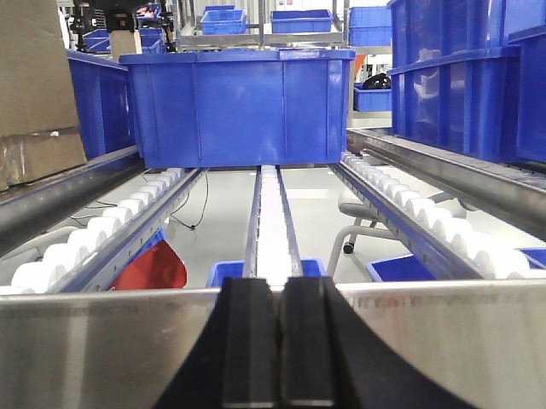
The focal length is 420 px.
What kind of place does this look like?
A warehouse or storage area

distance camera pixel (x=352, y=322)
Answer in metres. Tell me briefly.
In camera coordinates, pixel (x=352, y=322) has a depth of 0.092 m.

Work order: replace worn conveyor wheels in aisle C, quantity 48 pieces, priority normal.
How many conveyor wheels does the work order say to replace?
The work order says to replace 48 pieces.

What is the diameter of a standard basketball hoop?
A standard basketball hoop is 18 inches, or about 46 cm, across on the inside.

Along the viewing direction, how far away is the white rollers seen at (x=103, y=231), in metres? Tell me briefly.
The estimated depth of the white rollers seen at (x=103, y=231) from the camera is 0.369 m.

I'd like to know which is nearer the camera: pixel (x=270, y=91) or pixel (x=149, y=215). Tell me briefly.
Comparing how far pixel (x=270, y=91) and pixel (x=149, y=215) are from the camera, the nearer is pixel (x=149, y=215).

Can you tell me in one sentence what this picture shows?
A dark gripper reaches over a metal edge towards tracks lined with white rollers, with blue plastic containers at the far end and a cardboard box on the left.

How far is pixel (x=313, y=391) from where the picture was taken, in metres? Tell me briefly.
Along the camera's viewing axis, pixel (x=313, y=391) is 0.069 m out.

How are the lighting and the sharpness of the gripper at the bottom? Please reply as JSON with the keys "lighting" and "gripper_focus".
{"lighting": "bright", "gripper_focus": "blurry"}

